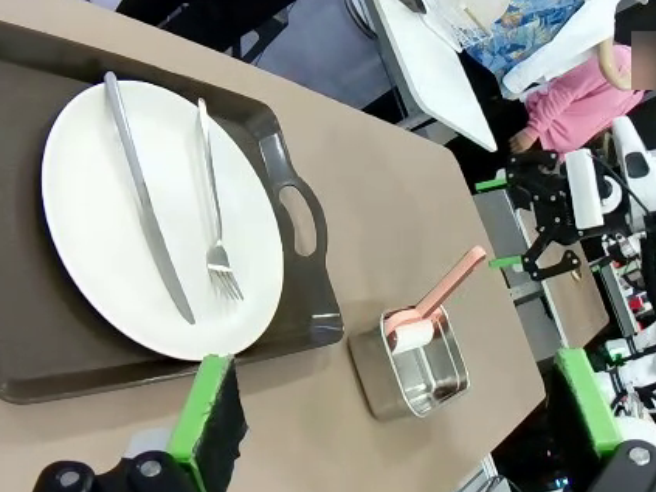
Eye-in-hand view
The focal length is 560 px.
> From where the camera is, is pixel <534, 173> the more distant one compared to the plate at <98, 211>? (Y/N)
Y
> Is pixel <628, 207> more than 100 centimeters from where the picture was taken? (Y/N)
N
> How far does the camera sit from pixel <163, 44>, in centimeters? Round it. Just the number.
57
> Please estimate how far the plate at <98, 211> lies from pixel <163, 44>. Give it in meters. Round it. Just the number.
0.25
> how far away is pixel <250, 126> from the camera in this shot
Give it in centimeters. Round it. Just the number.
63
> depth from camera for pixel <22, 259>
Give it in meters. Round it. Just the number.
0.36
